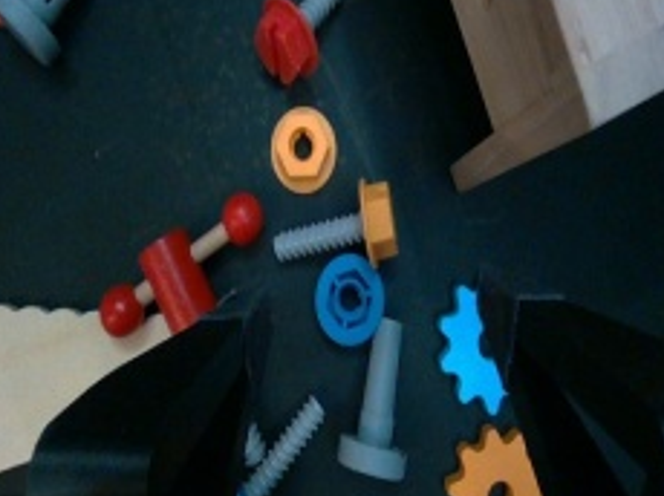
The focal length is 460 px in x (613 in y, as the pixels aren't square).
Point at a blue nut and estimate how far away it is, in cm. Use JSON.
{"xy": [347, 301], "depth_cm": 23.4}
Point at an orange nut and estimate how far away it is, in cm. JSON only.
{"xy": [304, 151], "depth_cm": 24.1}
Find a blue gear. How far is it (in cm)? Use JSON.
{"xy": [466, 350], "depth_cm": 23.3}
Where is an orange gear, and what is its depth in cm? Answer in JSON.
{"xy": [498, 494], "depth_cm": 24.0}
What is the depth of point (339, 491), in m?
0.236
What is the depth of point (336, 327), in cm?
22.6
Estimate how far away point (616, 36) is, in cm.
11.6
